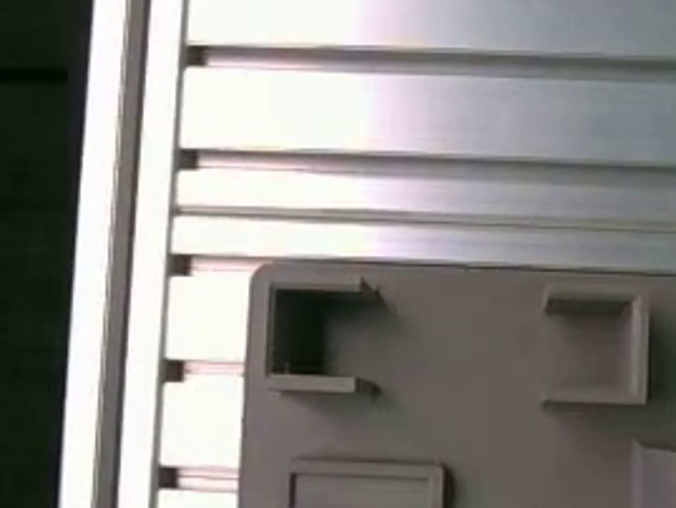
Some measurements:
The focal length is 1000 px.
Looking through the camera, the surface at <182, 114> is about 40 cm away.
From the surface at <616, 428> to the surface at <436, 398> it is 7 cm.
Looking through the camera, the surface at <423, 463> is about 34 cm away.
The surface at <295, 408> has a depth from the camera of 36 cm.
